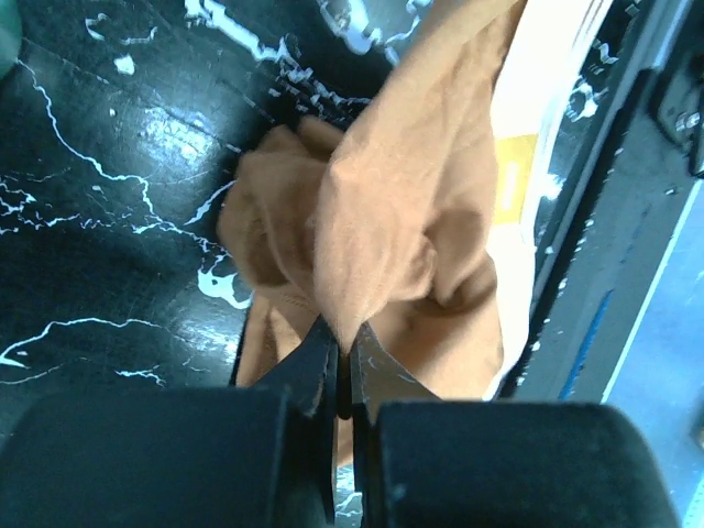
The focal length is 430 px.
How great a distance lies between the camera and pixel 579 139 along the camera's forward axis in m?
0.291

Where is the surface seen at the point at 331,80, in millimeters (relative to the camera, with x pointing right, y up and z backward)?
(-10, 85, -195)

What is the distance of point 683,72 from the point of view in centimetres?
31.8

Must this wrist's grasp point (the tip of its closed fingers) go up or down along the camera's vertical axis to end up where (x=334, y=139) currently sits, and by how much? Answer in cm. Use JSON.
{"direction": "up", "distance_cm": 7.4}

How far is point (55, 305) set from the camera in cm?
16.1

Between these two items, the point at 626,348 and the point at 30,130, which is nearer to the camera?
the point at 30,130

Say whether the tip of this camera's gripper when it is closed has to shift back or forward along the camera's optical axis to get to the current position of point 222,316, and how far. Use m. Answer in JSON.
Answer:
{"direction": "forward", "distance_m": 0.045}

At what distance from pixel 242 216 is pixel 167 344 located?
0.215ft

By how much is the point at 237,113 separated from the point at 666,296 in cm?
41.2

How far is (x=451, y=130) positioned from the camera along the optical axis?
0.568ft

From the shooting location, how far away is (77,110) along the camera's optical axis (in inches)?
5.95

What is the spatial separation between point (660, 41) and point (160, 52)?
350 mm

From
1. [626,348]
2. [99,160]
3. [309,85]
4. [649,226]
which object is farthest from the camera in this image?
[626,348]

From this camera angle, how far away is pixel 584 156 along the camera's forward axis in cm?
31.6

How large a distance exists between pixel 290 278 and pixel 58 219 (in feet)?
0.287

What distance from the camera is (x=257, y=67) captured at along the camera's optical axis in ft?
0.584

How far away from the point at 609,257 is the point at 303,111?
10.79 inches

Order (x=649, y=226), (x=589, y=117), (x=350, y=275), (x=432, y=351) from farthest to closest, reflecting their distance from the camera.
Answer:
1. (x=649, y=226)
2. (x=589, y=117)
3. (x=432, y=351)
4. (x=350, y=275)

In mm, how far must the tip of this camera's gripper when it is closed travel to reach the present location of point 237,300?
70

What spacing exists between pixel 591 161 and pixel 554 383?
0.174m

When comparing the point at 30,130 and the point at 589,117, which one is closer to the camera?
the point at 30,130

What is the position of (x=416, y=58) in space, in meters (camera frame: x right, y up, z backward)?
(0.021, 0.070, -0.142)

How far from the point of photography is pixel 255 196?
0.563ft

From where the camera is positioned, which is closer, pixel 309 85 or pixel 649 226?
pixel 309 85

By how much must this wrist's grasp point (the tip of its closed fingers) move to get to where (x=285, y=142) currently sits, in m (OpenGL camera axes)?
(-0.027, 0.072, -0.032)

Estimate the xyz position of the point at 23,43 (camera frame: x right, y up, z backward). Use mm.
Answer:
(-109, 74, -140)

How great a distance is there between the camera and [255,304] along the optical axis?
190mm
